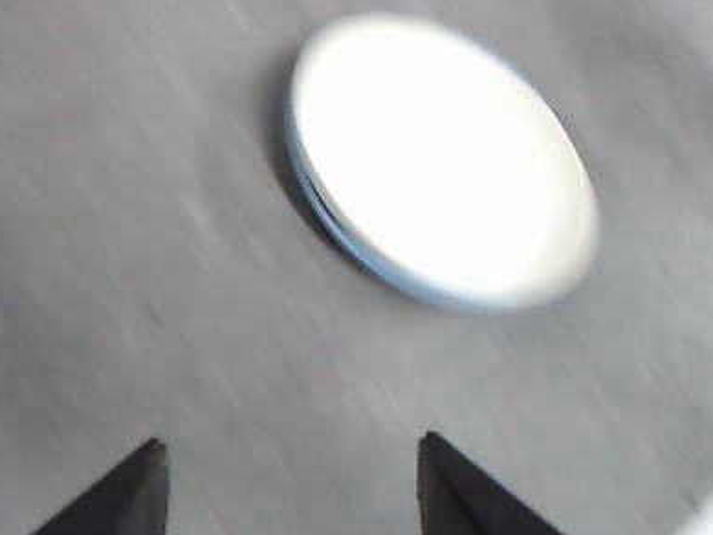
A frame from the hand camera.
**Depth reading at the white plate located at x=444, y=160?**
Roughly 53.2 centimeters

**Work out how far left or right the white plate located at x=444, y=160 is from the claw.**
Right 9.4 centimeters

